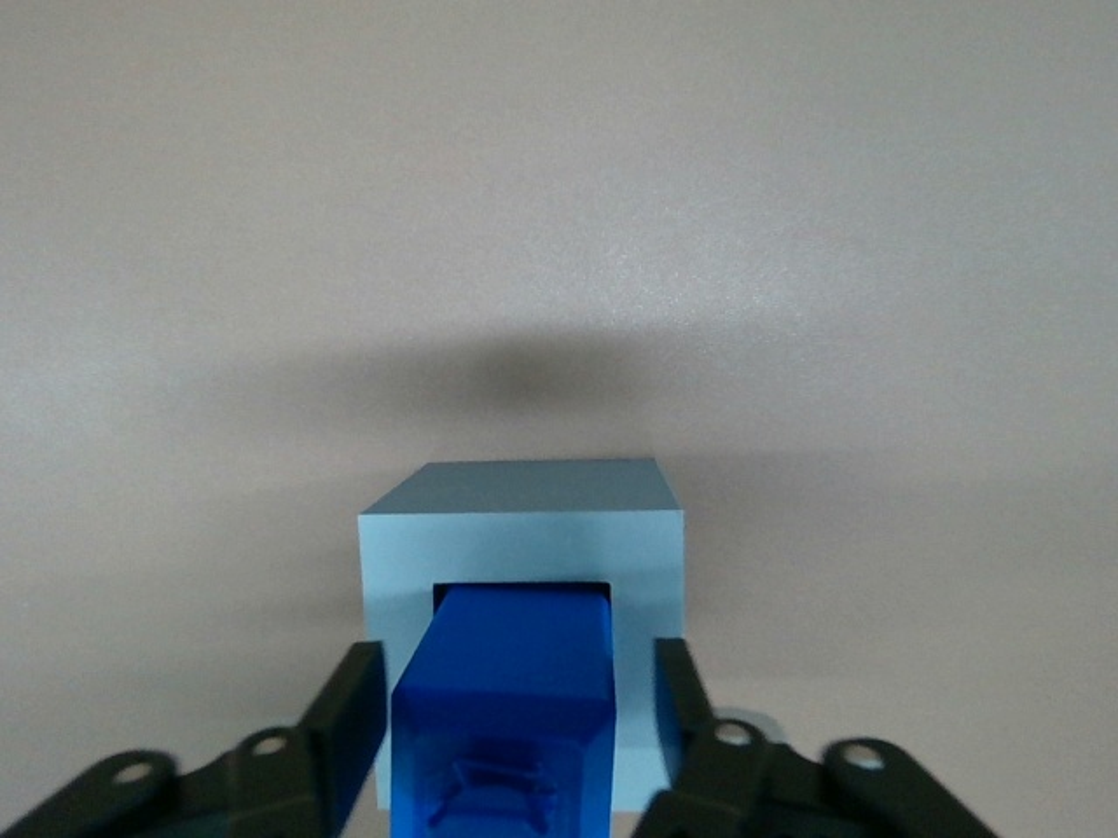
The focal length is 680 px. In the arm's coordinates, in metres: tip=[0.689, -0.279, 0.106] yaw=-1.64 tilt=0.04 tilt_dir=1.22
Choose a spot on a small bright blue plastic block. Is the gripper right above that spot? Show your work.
Small bright blue plastic block: at (502, 697)
Where the gripper would land: (524, 651)
Gap right in the picture: about -0.003 m
Gap up in the picture: about -0.001 m
Picture right, in the arm's axes = (cos(yaw), sin(yaw)) = (cos(-1.64), sin(-1.64)) = (-0.069, -0.998)
Picture up, in the arm's axes = (-sin(yaw), cos(yaw)) = (0.998, -0.069)
Move = gap right * picture right + gap up * picture up = -0.003 * (-0.069, -0.998) + (-0.001) * (0.998, -0.069) = (-0.001, 0.003) m
New position = tip + move = (0.689, -0.279) + (-0.001, 0.003) = (0.688, -0.276) m
Distance to move = sqrt((-0.001)^2 + 0.003^2) = 0.003 m
Lined up (within 0.02 m)? 0.003 < 0.02, so yes
